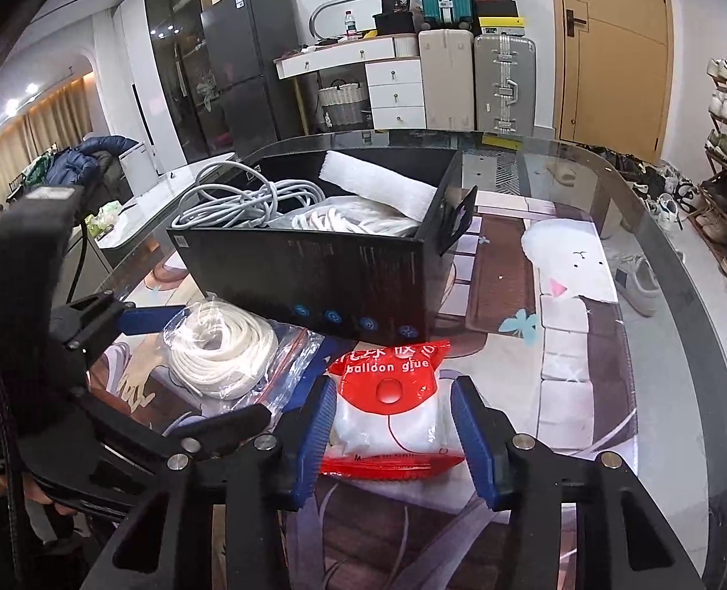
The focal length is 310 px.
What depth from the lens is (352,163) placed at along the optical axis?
7.54 inches

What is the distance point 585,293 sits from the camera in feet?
0.568

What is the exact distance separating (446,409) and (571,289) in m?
0.131

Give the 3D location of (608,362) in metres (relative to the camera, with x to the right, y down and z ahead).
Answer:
(0.140, 0.038, 0.133)

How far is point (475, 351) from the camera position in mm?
159

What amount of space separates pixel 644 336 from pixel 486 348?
0.384 feet

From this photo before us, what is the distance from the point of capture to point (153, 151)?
2511mm

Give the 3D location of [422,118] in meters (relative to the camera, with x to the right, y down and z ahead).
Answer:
(0.335, -1.093, 1.641)

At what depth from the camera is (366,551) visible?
9.5cm

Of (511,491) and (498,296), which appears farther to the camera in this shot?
(498,296)

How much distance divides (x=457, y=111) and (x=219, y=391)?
187.6 centimetres

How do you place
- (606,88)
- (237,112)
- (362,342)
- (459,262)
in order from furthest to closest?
(237,112) > (606,88) > (459,262) > (362,342)

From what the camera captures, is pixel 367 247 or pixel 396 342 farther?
pixel 396 342

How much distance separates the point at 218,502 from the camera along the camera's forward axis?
62mm

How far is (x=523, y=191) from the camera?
306 mm

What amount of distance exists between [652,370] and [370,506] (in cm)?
18.0

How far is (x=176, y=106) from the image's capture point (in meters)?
2.099
